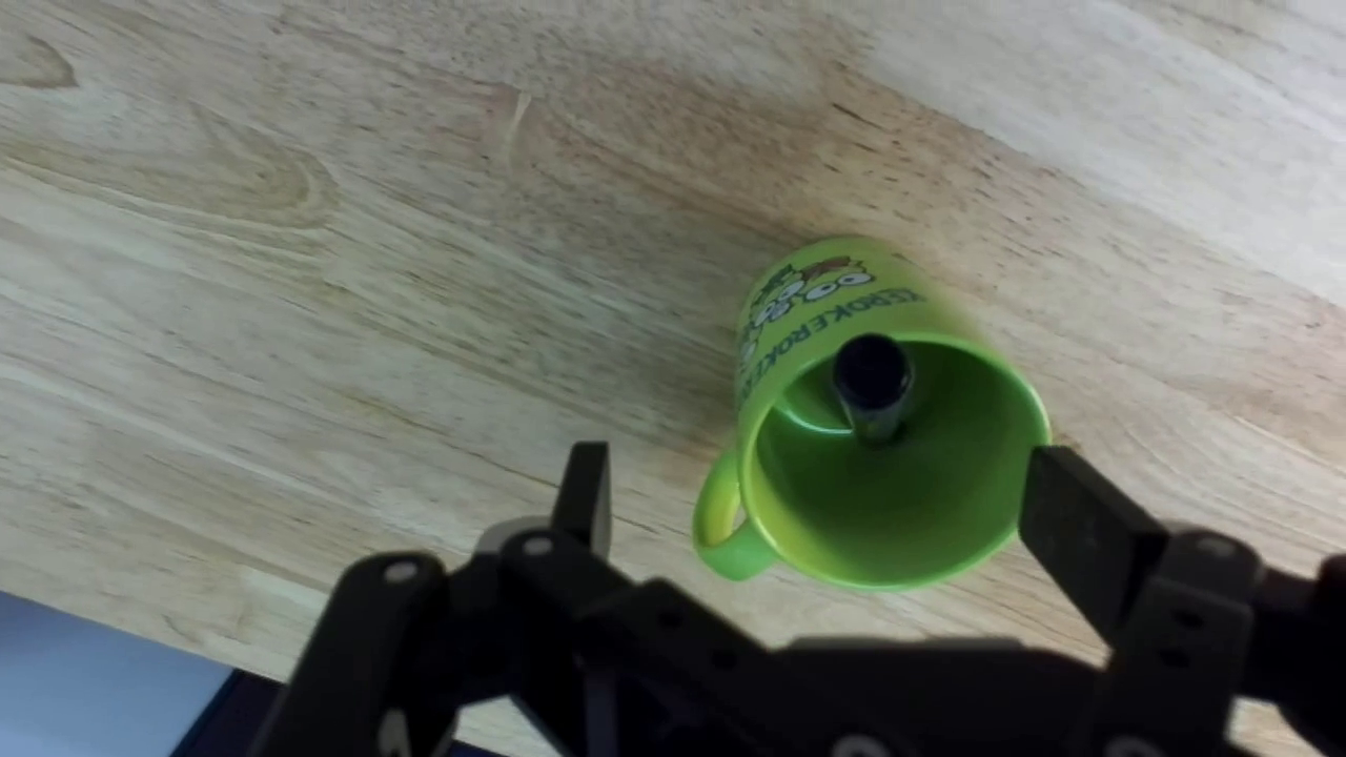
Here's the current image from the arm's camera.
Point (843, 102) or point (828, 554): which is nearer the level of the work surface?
point (843, 102)
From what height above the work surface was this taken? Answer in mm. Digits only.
280
